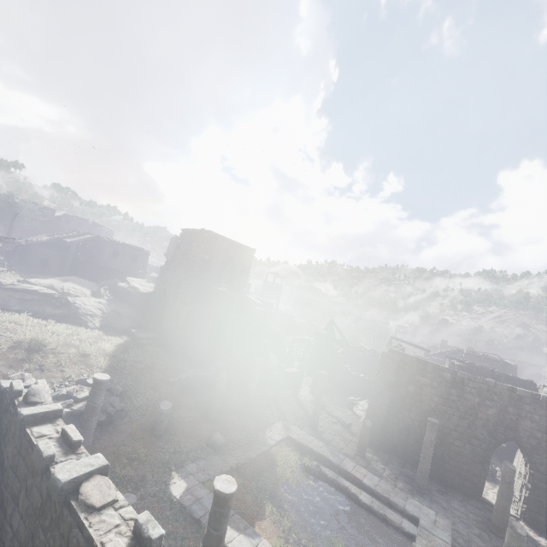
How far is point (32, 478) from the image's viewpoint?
5.48m

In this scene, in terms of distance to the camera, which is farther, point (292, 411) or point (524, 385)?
point (524, 385)

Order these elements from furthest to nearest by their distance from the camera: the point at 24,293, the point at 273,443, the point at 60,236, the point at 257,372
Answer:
the point at 60,236
the point at 24,293
the point at 257,372
the point at 273,443

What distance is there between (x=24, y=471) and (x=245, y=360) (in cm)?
1660

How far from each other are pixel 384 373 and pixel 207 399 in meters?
12.5

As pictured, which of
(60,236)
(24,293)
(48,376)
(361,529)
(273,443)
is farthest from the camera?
(60,236)

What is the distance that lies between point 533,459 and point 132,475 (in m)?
20.7

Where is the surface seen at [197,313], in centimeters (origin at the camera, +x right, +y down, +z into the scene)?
(-650, 338, 2323)

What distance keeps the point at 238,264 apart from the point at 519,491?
2418 centimetres

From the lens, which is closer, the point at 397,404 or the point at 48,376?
the point at 48,376

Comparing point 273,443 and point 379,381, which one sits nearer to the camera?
point 273,443

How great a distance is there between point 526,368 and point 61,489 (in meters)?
85.1

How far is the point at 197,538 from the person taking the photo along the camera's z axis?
9094 mm

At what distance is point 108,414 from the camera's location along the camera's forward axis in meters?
12.8

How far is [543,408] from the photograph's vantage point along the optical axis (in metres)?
15.4

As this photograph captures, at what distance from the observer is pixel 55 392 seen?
12.6m

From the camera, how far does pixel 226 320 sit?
2130cm

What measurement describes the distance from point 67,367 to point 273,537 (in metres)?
12.7

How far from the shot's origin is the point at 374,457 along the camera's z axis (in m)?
17.8

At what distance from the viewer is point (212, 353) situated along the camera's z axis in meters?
25.3

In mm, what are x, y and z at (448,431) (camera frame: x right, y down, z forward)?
(11204, 10108, 17531)

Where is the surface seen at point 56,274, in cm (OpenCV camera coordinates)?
(-2414, 14, 3047)

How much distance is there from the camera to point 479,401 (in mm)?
17000
